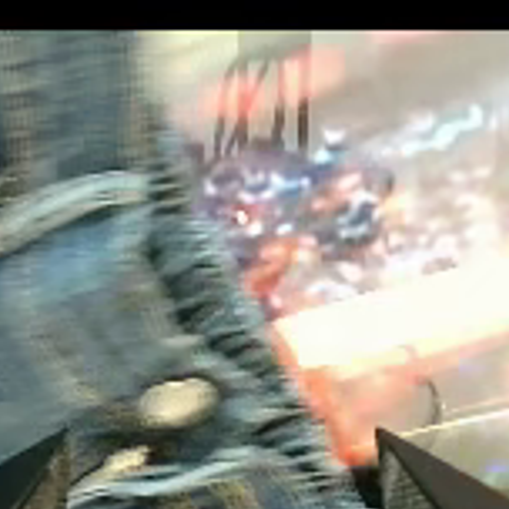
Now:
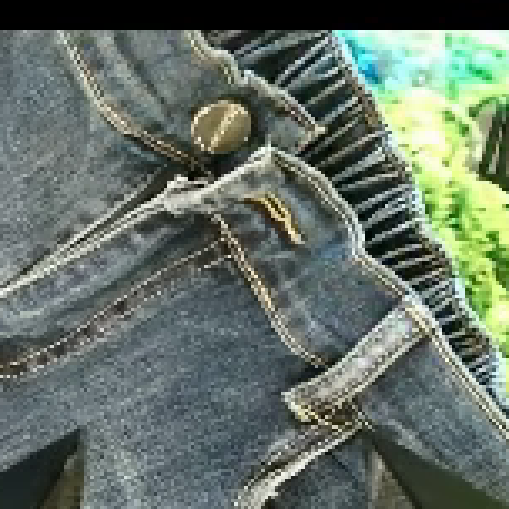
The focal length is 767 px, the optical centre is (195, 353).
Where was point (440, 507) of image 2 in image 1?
on the gripper
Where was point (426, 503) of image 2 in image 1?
on the gripper
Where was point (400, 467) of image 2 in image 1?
on the gripper
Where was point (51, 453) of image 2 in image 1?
on the gripper
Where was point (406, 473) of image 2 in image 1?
on the gripper
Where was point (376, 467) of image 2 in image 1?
on the gripper
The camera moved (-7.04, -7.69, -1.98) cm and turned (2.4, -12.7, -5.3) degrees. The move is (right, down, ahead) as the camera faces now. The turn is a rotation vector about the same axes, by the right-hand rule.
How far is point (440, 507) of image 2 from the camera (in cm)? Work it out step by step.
Match in image 1: it moves with the camera, so can't triangulate
Depth ≈ 12.8 cm
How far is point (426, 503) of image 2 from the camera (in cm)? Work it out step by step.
Match in image 1: it moves with the camera, so can't triangulate
Depth ≈ 13.1 cm
